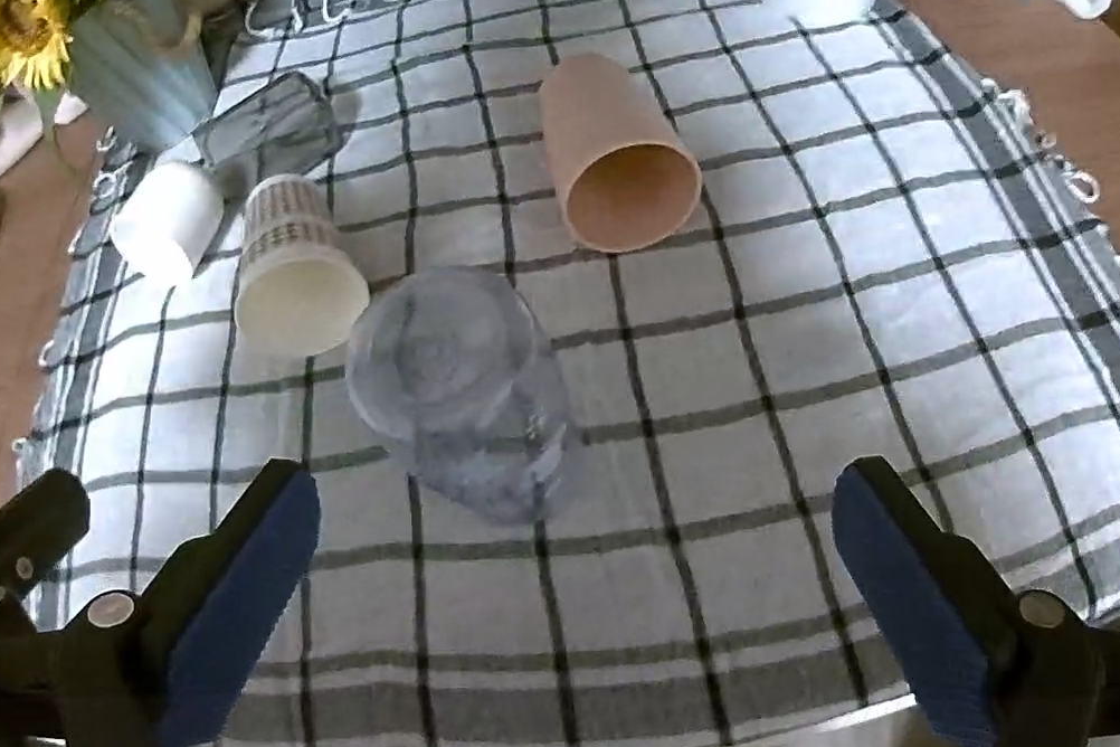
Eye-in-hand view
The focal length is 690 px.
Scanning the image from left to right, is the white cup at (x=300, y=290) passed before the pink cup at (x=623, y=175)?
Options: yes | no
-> yes
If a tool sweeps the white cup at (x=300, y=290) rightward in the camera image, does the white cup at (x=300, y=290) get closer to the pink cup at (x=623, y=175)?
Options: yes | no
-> yes
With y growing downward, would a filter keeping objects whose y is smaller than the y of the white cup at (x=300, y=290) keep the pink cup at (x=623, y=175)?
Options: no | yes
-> yes
